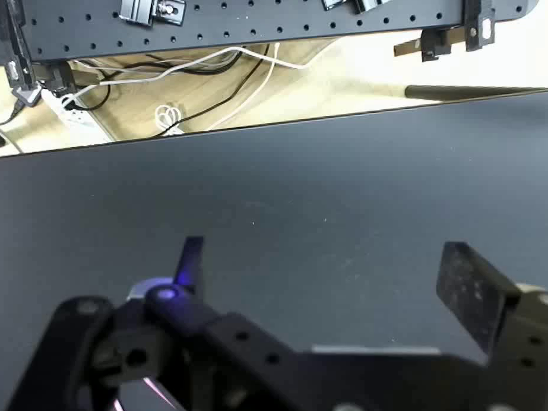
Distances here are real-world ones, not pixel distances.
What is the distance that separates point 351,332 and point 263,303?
0.140 metres

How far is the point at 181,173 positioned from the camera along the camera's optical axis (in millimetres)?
564

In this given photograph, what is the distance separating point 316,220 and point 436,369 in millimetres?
507

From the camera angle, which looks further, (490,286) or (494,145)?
(494,145)

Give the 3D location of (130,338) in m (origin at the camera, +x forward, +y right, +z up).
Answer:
(0.109, -0.037, -0.034)

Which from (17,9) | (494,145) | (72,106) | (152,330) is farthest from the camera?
(72,106)

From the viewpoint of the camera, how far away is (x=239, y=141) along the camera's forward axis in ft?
1.836

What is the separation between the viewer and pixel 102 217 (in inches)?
22.48

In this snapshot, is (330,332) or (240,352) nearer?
(240,352)

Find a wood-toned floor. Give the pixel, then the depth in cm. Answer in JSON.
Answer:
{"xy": [335, 101], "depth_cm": 141.6}

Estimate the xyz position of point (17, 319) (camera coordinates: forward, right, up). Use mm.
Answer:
(604, -370, -165)

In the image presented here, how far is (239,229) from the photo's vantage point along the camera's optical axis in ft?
1.950

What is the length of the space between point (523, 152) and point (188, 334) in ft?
2.041

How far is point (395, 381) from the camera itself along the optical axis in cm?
9.0

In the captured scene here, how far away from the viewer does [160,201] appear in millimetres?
573

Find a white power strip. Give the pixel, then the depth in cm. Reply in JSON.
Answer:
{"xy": [78, 119], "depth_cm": 131.9}

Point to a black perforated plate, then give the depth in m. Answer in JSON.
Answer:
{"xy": [217, 27], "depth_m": 0.545}

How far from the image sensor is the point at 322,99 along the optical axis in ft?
4.628

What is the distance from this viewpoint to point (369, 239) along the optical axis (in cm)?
61.7

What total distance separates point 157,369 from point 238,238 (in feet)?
1.591
